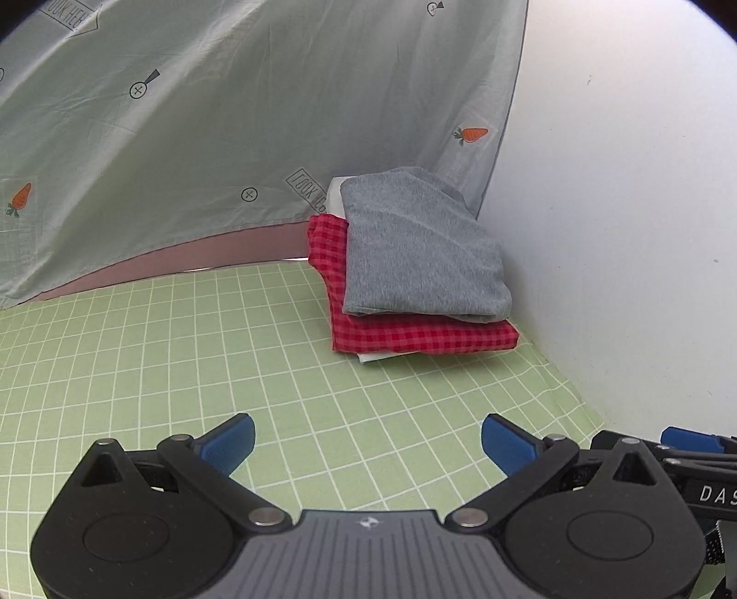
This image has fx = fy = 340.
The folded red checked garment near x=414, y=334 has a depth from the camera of 37 cm.
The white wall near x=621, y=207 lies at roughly 34 cm from the camera.
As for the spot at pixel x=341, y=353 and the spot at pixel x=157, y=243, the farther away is the spot at pixel x=157, y=243.
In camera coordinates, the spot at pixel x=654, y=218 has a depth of 29 cm.
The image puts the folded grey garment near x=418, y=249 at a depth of 40 cm.
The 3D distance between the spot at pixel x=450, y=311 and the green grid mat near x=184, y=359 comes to 32 cm.
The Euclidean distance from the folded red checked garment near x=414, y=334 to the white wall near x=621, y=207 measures 33 cm.
